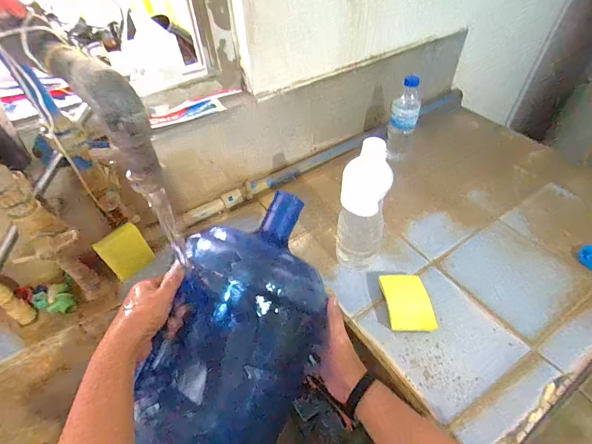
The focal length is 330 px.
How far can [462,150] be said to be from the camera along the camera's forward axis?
1.081m

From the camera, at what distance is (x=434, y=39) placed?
0.810 metres

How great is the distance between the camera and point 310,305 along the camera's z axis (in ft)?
1.541

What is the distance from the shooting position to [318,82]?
73.3 cm

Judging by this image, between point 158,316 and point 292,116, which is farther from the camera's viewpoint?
point 292,116

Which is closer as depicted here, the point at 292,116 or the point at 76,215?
the point at 76,215

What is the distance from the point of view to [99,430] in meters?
0.286

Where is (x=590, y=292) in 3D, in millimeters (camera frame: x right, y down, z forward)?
(508, 121, 571)

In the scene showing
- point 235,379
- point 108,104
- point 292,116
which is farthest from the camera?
point 292,116

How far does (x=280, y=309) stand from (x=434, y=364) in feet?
0.843

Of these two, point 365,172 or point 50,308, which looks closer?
point 365,172

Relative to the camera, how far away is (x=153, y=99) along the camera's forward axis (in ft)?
1.951

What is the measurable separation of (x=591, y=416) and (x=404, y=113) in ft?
4.106

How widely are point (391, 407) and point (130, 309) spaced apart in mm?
335

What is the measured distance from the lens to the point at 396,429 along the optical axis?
396 millimetres

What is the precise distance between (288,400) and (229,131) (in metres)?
0.493

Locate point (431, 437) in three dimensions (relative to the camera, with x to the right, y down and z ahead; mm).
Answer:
(155, 248, 381)

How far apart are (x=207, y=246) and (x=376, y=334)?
30.7cm

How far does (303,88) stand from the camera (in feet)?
2.356

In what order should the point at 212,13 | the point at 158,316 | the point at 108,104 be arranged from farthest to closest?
the point at 212,13 > the point at 158,316 > the point at 108,104

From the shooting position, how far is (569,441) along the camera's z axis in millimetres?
1063

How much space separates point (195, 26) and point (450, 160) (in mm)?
921

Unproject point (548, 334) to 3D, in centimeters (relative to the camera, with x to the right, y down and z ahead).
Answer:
(45.5, 20.3, 59.7)
